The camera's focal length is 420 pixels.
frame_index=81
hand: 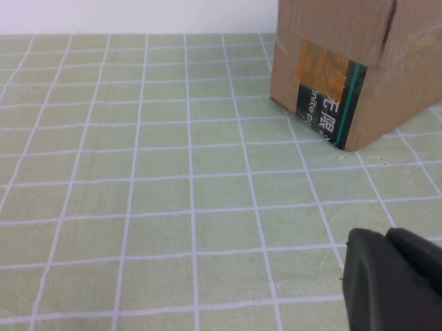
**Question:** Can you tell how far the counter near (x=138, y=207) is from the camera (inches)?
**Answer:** 12.9 inches

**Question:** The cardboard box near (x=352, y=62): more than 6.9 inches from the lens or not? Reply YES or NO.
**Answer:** YES

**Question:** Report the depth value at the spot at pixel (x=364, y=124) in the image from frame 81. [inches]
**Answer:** 13.7 inches

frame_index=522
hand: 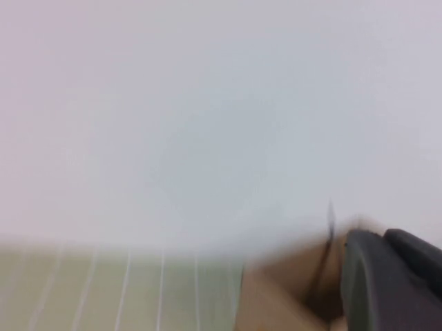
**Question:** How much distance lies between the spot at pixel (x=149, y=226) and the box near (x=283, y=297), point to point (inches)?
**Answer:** 10.3 inches

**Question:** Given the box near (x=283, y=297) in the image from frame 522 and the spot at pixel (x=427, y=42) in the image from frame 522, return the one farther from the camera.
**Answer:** The spot at pixel (x=427, y=42) in the image from frame 522

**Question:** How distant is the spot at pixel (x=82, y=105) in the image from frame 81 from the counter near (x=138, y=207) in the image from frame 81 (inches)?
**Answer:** 6.6 inches

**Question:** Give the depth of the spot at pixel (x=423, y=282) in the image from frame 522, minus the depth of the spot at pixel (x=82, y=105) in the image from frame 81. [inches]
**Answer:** -14.0 inches

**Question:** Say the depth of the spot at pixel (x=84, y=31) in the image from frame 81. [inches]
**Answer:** 22.1 inches

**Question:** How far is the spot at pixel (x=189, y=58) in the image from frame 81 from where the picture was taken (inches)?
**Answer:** 20.3 inches

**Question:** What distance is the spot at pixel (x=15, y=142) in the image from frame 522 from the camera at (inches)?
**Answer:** 20.7 inches

